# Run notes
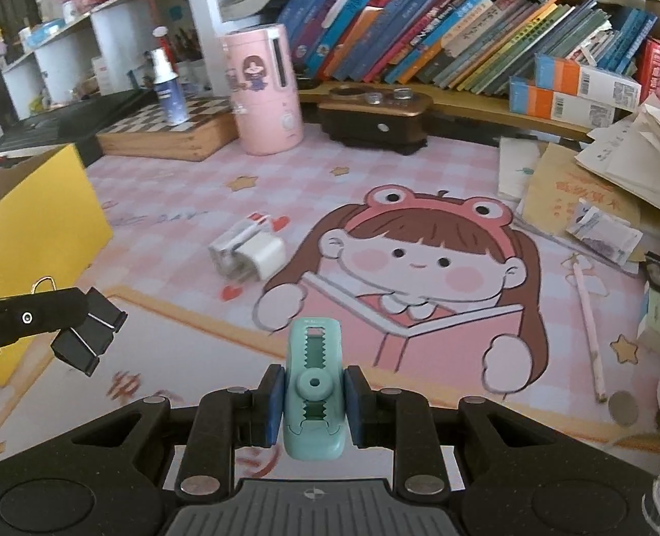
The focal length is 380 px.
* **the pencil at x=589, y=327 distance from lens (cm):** 21.8
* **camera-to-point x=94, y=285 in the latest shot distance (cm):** 31.1
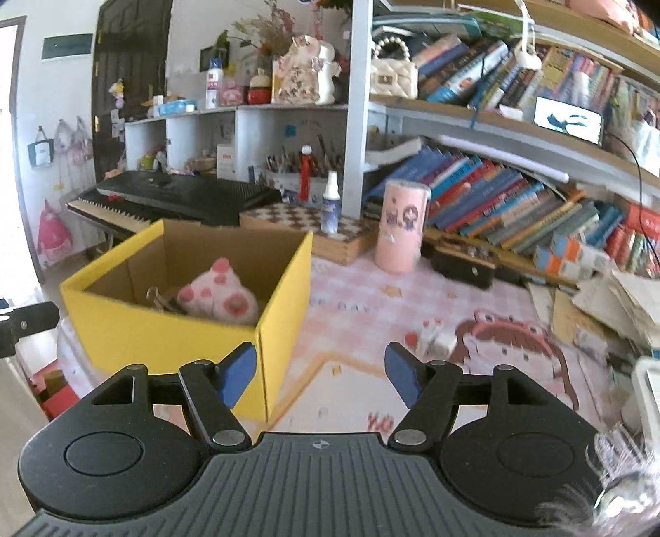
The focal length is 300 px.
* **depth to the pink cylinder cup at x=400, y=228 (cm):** 52.1
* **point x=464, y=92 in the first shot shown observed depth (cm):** 48.8
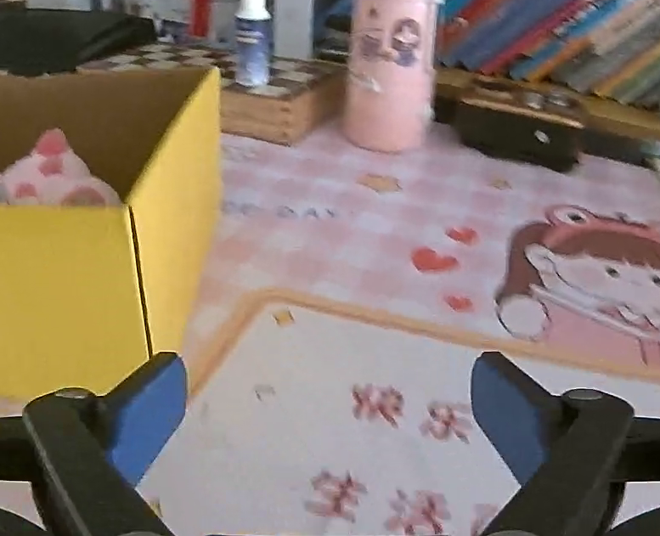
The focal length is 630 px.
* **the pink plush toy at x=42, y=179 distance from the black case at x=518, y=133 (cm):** 43.1
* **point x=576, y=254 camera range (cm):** 45.8
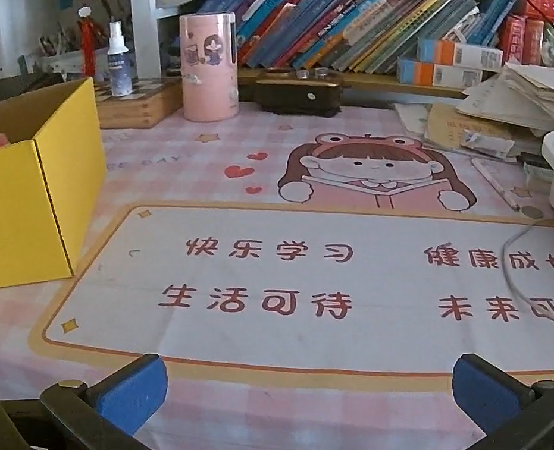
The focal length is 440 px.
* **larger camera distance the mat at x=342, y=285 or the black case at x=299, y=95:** black case
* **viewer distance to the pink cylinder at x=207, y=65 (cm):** 60.4
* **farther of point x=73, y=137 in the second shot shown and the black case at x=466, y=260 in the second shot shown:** point x=73, y=137 in the second shot shown
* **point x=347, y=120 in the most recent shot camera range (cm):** 64.4
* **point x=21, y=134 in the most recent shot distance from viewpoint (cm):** 44.9
